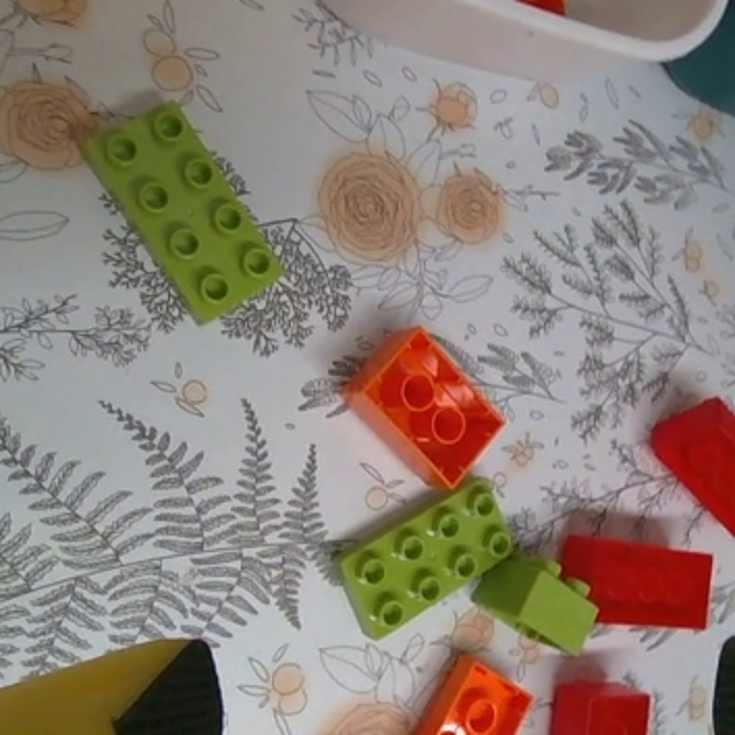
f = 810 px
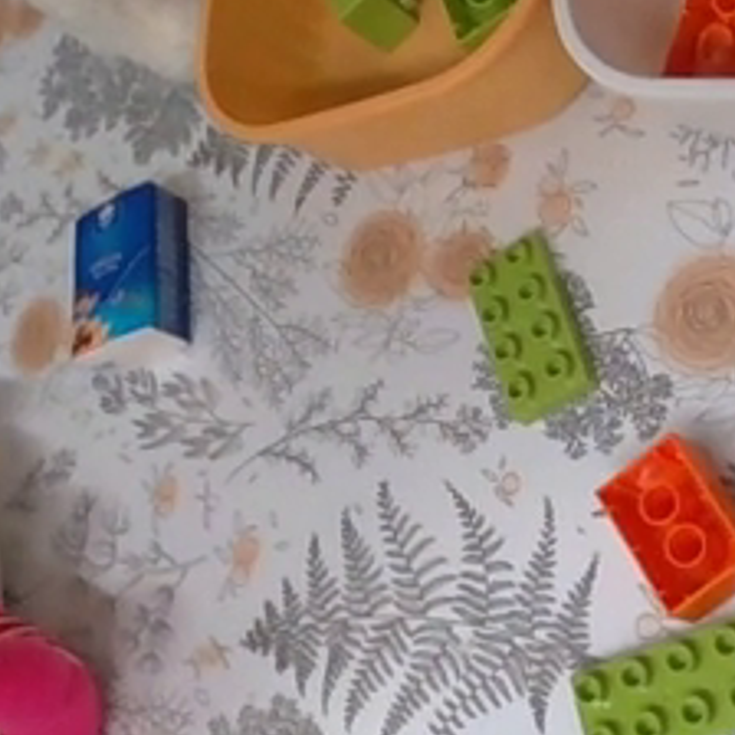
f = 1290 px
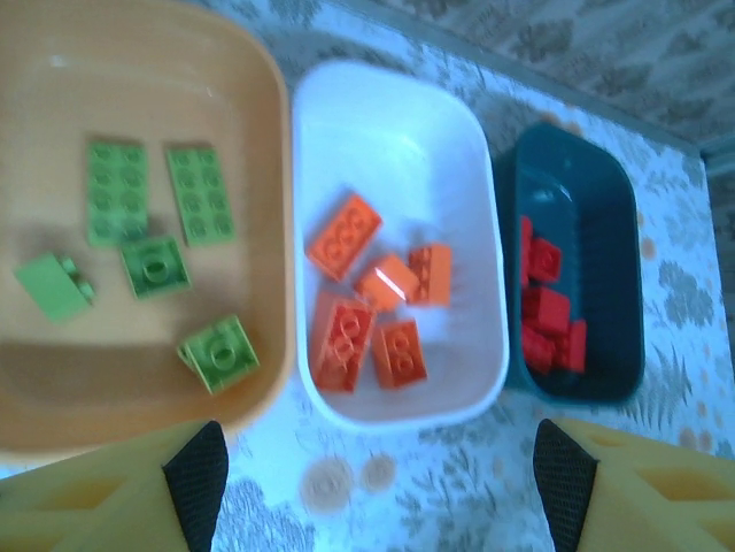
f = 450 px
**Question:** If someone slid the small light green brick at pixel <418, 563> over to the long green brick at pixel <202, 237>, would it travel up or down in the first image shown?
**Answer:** Up.

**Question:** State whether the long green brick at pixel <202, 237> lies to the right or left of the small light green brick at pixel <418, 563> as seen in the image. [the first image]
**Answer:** Left.

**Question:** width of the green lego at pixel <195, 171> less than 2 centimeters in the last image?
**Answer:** No.

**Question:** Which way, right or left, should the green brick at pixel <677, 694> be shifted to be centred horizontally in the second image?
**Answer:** Left.

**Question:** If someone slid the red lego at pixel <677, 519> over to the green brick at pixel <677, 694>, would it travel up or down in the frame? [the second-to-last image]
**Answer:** Down.

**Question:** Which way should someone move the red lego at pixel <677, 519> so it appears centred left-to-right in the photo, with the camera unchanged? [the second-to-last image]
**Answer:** Left.

